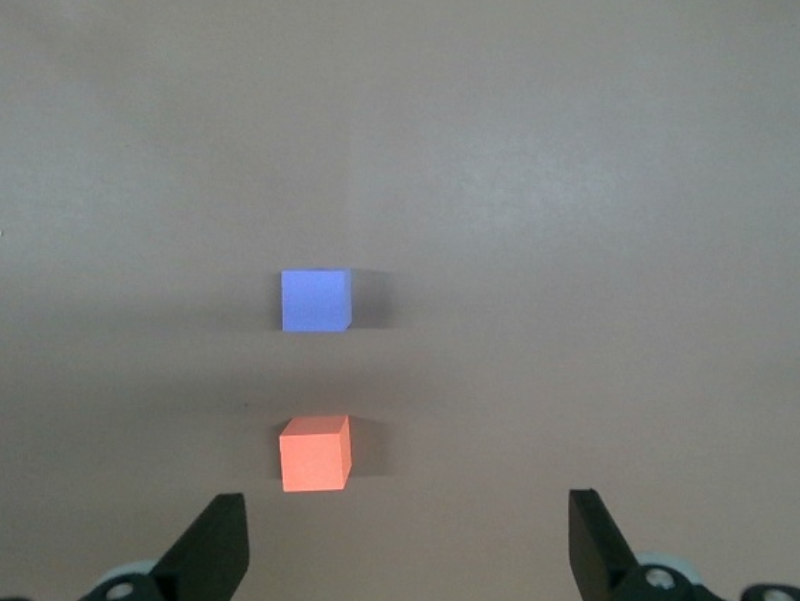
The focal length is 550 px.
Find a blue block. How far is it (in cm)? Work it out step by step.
Pixel: (317, 296)
Endpoints: (283, 300), (351, 300)
Size in the image = 351 - 283 = 68 px
True size ≈ 6.5 cm
Depth = focal length · true size / size in the image = 550 · 6.5 / 68 = 52.6 cm
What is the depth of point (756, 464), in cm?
62.8
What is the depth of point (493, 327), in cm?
60.1
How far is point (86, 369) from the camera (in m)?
0.596
